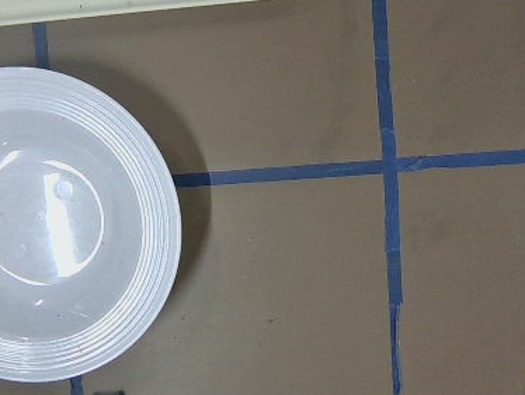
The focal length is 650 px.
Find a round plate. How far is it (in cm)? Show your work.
Pixel: (25, 214)
Endpoints: (25, 68), (25, 380)
Size in the image = 380 - 68 = 312 px
True size ≈ 22.1 cm
Depth = focal length · true size / size in the image = 650 · 22.1 / 312 = 46.0 cm
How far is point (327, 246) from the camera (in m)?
0.48
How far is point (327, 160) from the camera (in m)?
0.47
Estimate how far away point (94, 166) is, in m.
0.47
